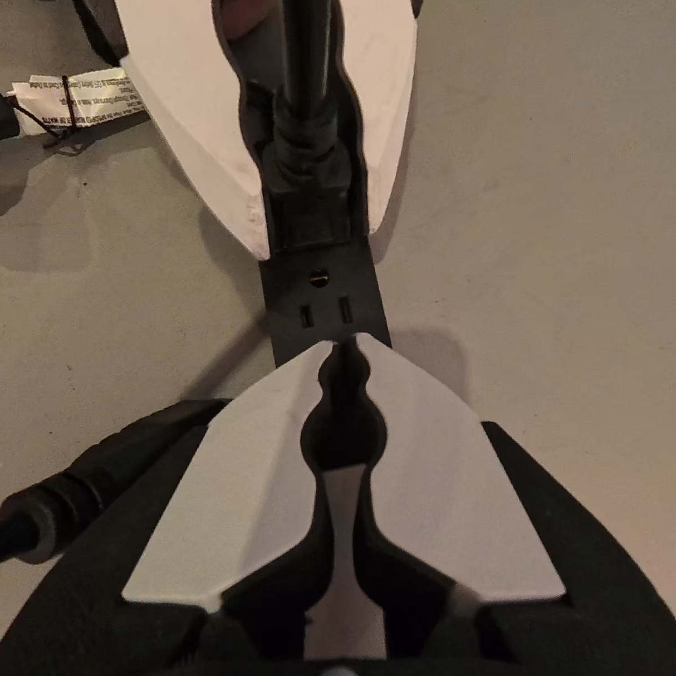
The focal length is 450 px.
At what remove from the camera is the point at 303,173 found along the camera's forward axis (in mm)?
125

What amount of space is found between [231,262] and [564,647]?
0.161 m

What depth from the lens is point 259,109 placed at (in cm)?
19.9

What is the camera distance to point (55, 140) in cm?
19.7

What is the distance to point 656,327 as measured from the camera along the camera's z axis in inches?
6.72

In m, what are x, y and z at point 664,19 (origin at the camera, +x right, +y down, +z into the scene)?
(0.147, -0.141, 0.216)

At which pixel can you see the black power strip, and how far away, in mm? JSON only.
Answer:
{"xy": [326, 306], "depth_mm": 149}

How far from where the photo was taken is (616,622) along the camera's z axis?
5.7 centimetres

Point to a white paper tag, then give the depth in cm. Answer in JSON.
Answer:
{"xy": [79, 102], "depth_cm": 18.9}

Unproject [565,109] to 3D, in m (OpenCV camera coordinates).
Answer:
(0.098, -0.095, 0.202)

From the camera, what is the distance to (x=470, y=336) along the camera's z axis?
0.171 metres

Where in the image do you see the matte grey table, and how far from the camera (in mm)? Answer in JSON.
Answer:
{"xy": [621, 254], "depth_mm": 180}

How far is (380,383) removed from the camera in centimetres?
11.0

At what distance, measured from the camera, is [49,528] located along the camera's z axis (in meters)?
0.093
